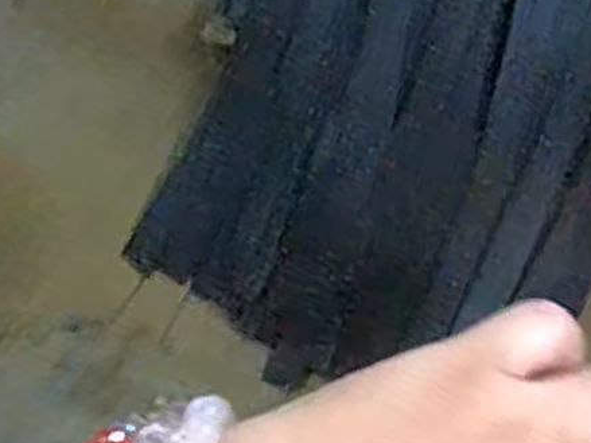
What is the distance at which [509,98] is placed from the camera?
358 mm

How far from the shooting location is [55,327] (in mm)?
434

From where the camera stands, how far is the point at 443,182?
1.222 ft

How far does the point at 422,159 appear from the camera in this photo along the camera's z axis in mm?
377

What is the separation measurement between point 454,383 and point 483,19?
17.7cm

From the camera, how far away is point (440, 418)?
224mm

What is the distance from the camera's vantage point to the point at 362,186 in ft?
1.28

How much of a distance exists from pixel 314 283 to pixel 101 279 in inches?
3.96

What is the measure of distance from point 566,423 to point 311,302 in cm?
17.8

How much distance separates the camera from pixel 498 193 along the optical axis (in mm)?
367

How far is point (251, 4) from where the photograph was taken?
0.42 metres

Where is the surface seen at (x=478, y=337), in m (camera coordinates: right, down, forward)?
(0.045, 0.028, 0.235)

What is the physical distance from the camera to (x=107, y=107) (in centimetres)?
48.8

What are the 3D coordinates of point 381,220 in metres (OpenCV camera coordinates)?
(0.035, -0.001, 0.385)

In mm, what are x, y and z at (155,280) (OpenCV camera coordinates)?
(-57, 24, 431)

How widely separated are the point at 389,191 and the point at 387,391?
0.16 metres
